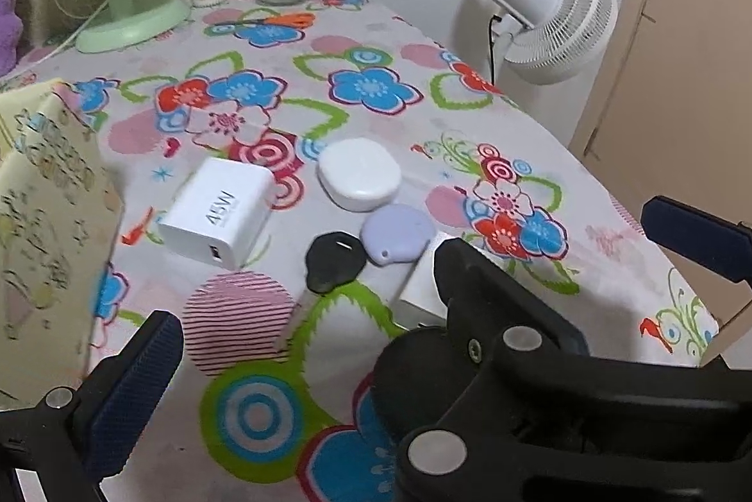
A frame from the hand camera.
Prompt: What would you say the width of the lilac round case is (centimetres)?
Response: 4.2 centimeters.

